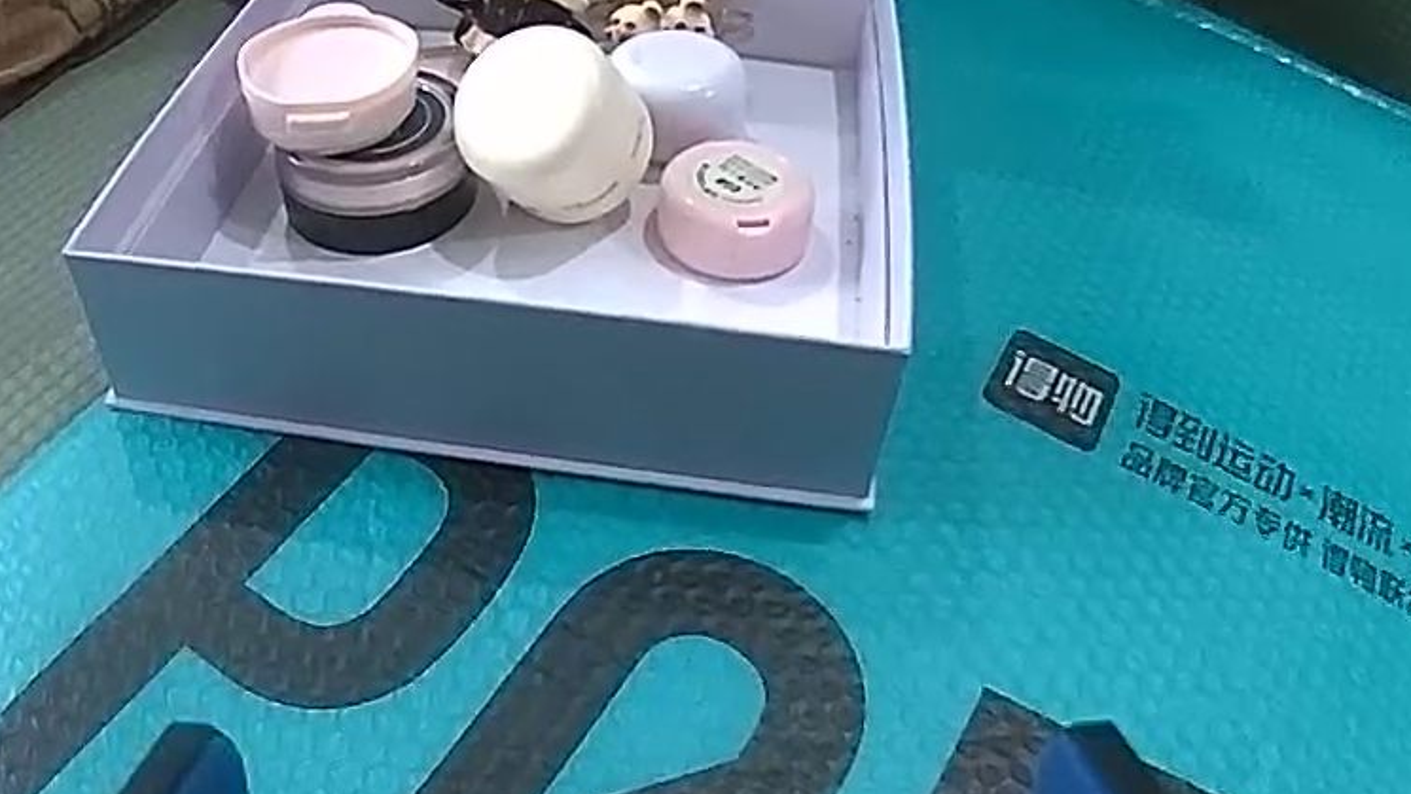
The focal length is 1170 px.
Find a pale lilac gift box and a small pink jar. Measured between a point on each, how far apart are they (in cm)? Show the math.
Pale lilac gift box: at (461, 387), depth ≈ 28.9 cm
Small pink jar: at (735, 207), depth ≈ 34.2 cm
Gap in the image plane ≈ 9.2 cm
Depth gap = 34.2 - 28.9 = 5.3 cm
Total distance = √(gap in the image plane² + depth gap²) = √(9.2² + 5.3²) = 10.6 cm
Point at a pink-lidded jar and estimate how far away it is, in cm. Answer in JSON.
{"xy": [332, 69], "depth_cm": 33.8}
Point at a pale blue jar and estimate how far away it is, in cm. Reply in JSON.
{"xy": [682, 78], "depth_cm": 36.8}
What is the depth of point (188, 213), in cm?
33.8
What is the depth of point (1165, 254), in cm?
38.2
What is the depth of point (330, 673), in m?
0.267
